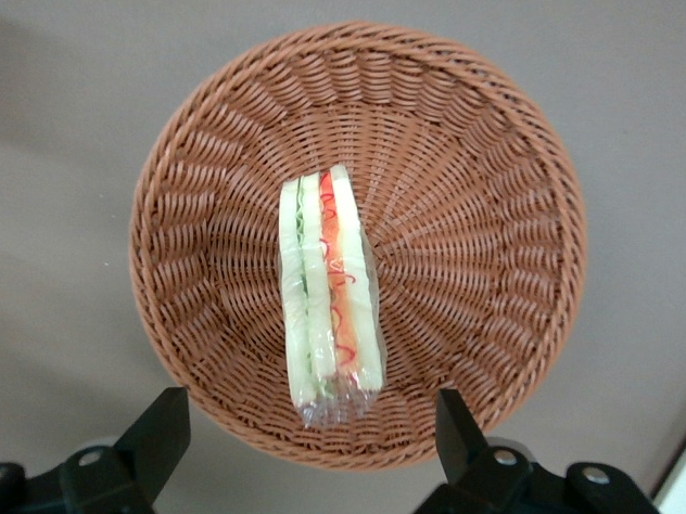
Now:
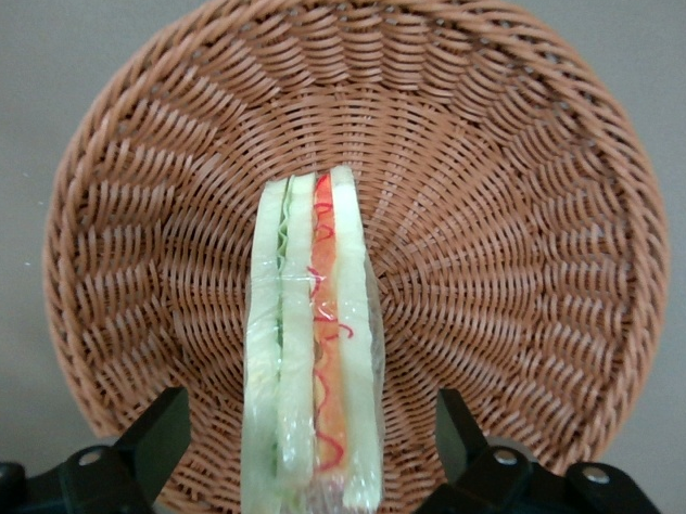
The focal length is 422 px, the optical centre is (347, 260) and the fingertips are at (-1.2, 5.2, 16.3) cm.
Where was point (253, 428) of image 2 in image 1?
[293, 344]
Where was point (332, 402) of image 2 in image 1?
[345, 324]
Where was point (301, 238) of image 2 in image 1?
[313, 219]
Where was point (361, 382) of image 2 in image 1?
[363, 309]
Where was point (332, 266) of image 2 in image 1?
[337, 235]
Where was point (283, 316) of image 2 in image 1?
[306, 272]
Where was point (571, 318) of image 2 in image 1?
[525, 264]
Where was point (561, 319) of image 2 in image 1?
[519, 266]
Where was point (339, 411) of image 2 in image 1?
[349, 329]
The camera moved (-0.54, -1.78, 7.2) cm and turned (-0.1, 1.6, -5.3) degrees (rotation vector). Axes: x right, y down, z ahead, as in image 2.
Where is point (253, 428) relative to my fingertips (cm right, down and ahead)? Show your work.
Match in image 1: (293, 344)
Lens distortion: small
With the camera's turn undone = (293, 344) rotated by (0.1, -1.6, 5.3) degrees = (273, 338)
Disparity in y = 338 - 428 = -90 px
Pixels from centre = 338 - 260 = 78 px
Depth = (focal length * move down - pixels from centre * move ahead) / disparity = (422 * (-1.78) - 78 * 7.2) / (-90) = (-751.16 - 561.6) / (-90) = -1312.76 / (-90) = 14.6 cm
Right of the camera = (x - centre x) * depth / focal length = (253 - 347) * 14.6 / 422 = -3.3 cm
Down from the camera = (y - centre y) * depth / focal length = (428 - 260) * 14.6 / 422 = 5.8 cm
Offset = (right, down, depth) - fingertips = (-3.3, 5.8, 14.6) - (-1.2, 5.2, 16.3) = (-2.1, 0.6, -1.7) cm
Would closing now pinch that exact spot? maybe
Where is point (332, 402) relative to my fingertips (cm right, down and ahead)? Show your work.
Match in image 1: (345, 324)
Lens distortion: small
With the camera's turn undone = (345, 324) rotated by (0.1, -1.6, 5.3) degrees = (327, 322)
Disparity in y = 322 - 402 = -80 px
Pixels from centre = 322 - 260 = 62 px
Depth = (focal length * move down - pixels from centre * move ahead) / disparity = (422 * (-1.78) - 62 * 7.2) / (-80) = (-751.16 - 446.4) / (-80) = -1197.56 / (-80) = 15.0 cm
Right of the camera = (x - centre x) * depth / focal length = (332 - 347) * 15.0 / 422 = -0.5 cm
Down from the camera = (y - centre y) * depth / focal length = (402 - 260) * 15.0 / 422 = 5.0 cm
Offset = (right, down, depth) - fingertips = (-0.5, 5.0, 15.0) - (-1.2, 5.2, 16.3) = (0.7, -0.2, -1.3) cm
Would closing now pinch that exact spot? yes
